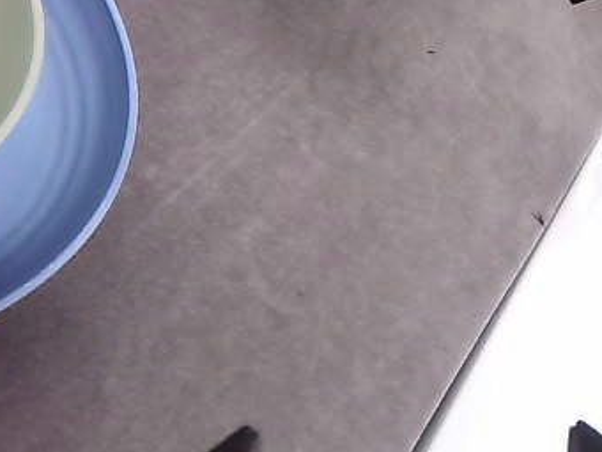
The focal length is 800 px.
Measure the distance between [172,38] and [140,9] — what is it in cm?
1.7

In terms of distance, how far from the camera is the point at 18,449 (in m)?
0.28

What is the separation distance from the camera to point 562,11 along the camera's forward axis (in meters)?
0.49

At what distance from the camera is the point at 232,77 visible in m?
0.36

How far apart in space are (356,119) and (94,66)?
0.442 ft

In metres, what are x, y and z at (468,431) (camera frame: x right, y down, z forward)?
(0.075, 0.093, 0.354)

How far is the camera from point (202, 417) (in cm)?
30.6

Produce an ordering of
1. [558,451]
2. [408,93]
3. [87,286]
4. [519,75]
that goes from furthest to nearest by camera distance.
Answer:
[519,75]
[408,93]
[558,451]
[87,286]

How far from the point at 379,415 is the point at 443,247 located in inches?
3.58

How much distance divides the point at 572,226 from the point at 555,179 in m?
0.03

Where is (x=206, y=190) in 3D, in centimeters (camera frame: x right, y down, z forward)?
(-3.8, -1.4, 33.9)

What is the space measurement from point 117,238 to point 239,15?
12.3 cm

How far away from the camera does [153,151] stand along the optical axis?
1.098ft

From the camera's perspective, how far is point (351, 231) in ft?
1.19

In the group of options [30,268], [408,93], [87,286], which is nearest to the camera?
[30,268]

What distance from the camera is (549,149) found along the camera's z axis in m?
0.44

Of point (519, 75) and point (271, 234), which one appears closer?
point (271, 234)

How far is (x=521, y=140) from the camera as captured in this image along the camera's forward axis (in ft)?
1.42

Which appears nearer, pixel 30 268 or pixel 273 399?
pixel 30 268

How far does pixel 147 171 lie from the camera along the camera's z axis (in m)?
0.33

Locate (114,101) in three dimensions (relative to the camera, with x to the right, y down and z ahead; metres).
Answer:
(-0.062, -0.042, 0.285)

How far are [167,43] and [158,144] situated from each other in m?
0.05

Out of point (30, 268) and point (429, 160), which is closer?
point (30, 268)
